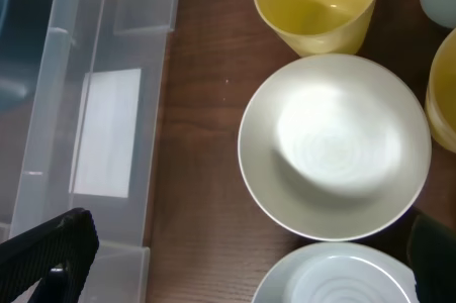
Would you mind estimating how wide the white bowl at 335,139 is? 0.118 m
What depth would a depth sensor at the camera report for the white bowl at 335,139? 0.249 m
